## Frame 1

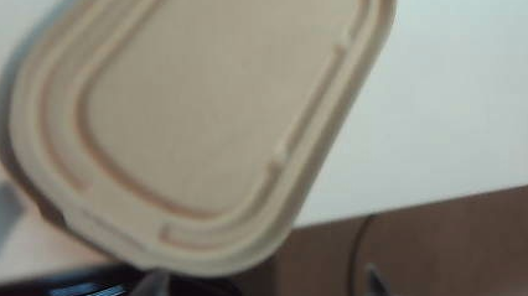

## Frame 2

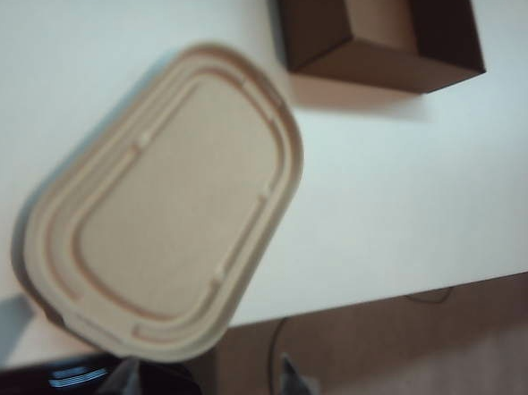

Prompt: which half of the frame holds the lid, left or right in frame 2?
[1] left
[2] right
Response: 1

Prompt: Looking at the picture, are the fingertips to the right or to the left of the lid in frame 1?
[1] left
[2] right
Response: 2

